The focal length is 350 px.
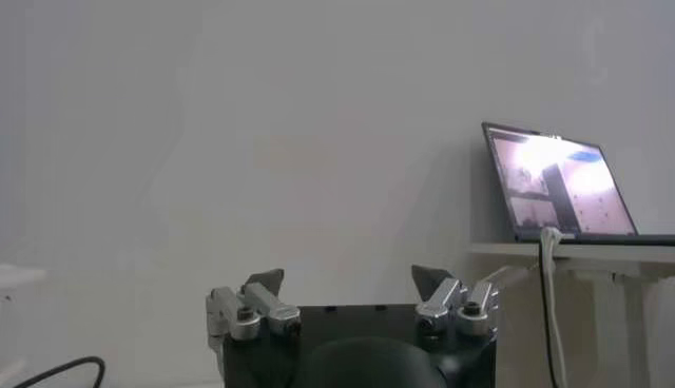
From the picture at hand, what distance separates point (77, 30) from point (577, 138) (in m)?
0.923

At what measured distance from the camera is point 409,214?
599mm

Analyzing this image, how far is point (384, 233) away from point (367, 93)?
0.242 metres

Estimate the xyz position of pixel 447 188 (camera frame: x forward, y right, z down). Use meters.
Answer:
(0.628, 0.194, -0.022)

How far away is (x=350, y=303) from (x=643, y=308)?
410 mm

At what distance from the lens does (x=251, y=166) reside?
52.7 cm

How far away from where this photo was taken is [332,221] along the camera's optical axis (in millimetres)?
558

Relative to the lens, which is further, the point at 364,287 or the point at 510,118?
the point at 510,118

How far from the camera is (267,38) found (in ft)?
1.807

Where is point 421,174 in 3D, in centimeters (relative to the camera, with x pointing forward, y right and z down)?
(61.5, 14.4, -4.6)

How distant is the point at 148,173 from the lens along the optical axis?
48.4 centimetres

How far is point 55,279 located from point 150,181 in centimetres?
16.9

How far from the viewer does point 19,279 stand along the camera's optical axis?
0.695ft

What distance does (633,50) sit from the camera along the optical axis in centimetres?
82.5

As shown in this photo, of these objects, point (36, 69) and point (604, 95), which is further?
point (604, 95)

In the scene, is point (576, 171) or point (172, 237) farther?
point (576, 171)

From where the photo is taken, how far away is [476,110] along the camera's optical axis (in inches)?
26.30

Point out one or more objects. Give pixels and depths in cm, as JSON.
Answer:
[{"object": "laptop", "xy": [559, 189], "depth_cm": 65.1}]
